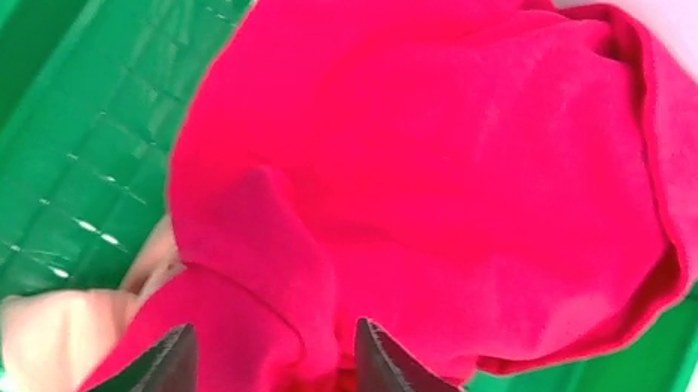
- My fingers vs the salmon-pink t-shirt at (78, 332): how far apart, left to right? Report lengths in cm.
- Left: 7.3 cm
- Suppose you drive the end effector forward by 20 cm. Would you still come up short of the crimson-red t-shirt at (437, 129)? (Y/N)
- N
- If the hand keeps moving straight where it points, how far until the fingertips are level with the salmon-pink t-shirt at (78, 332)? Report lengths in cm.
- 3.9 cm
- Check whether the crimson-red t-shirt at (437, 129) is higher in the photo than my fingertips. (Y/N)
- Y
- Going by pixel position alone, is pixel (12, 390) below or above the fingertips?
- Below
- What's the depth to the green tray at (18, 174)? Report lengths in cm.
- 27.3 cm
